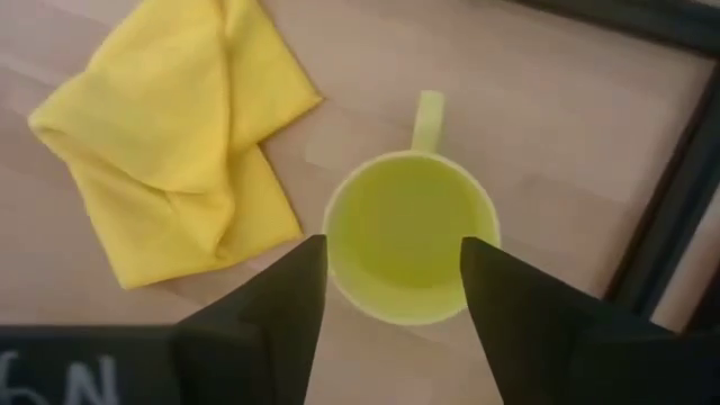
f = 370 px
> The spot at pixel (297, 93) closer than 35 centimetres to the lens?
Yes.
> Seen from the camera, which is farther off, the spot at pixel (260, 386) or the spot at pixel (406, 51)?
The spot at pixel (406, 51).
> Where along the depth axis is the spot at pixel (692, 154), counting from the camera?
Approximately 23.5 centimetres.
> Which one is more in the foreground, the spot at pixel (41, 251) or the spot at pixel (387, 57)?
The spot at pixel (387, 57).
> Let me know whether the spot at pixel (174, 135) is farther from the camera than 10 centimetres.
Yes.
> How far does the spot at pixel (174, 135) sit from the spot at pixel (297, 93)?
Approximately 9.5 centimetres.
